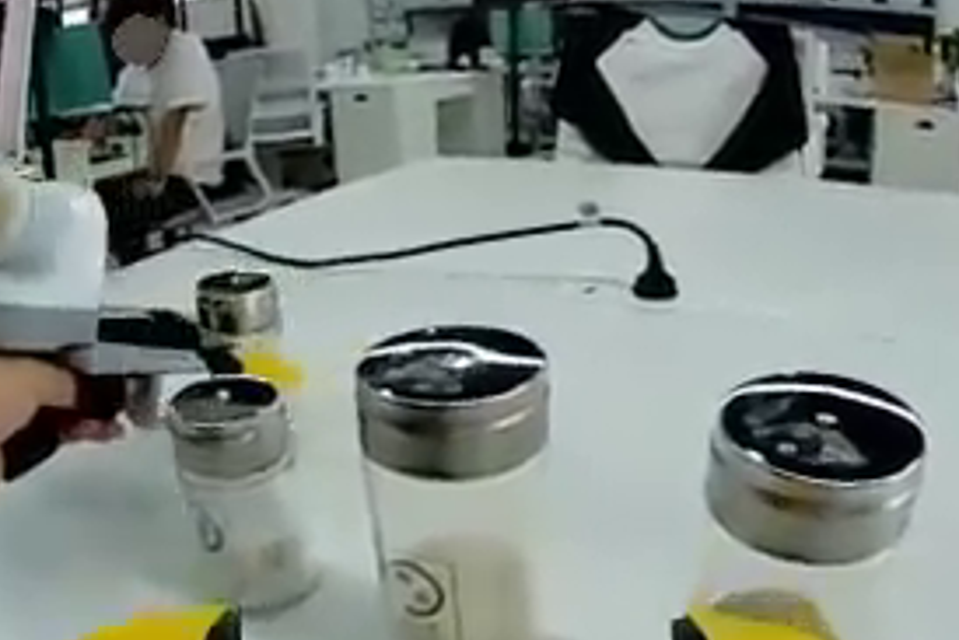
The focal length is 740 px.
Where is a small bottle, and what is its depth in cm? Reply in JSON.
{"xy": [449, 396], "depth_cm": 18.5}
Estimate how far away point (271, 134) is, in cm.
353.5
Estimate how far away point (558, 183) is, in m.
1.021
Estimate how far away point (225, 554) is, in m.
0.255
